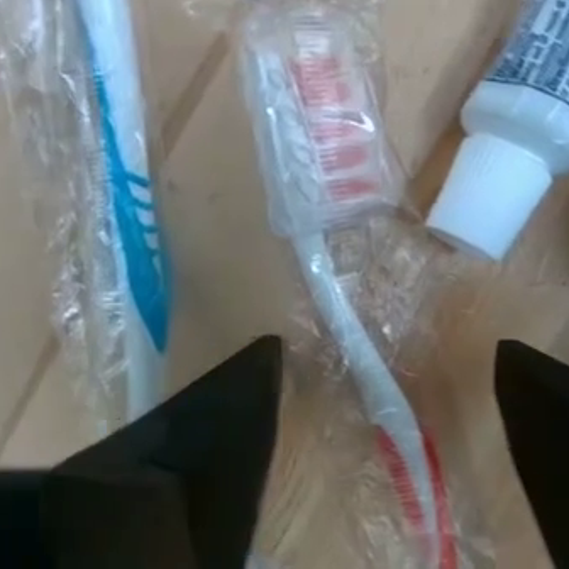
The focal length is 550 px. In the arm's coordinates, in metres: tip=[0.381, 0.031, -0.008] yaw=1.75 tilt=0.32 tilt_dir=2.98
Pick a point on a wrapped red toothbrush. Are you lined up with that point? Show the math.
Wrapped red toothbrush: at (334, 231)
Going straight down, the gripper lands at: (384, 354)
Gap right in the image: about -0.011 m
Gap up in the image: about 0.025 m
Image right, in the arm's axes = (cos(yaw), sin(yaw)) = (cos(1.75), sin(1.75)) = (-0.178, 0.984)
Image up, in the arm's axes = (-sin(yaw), cos(yaw)) = (-0.984, -0.178)
Move = gap right * image right + gap up * image up = -0.011 * (-0.178, 0.984) + 0.025 * (-0.984, -0.178) = (-0.023, -0.015) m
Target = tip + move = (0.381, 0.031) + (-0.023, -0.015) = (0.358, 0.016) m
Distance to move = sqrt((-0.023)^2 + (-0.015)^2) = 0.027 m
Lined up (within 0.02 m)? 0.027 >= 0.02, so no
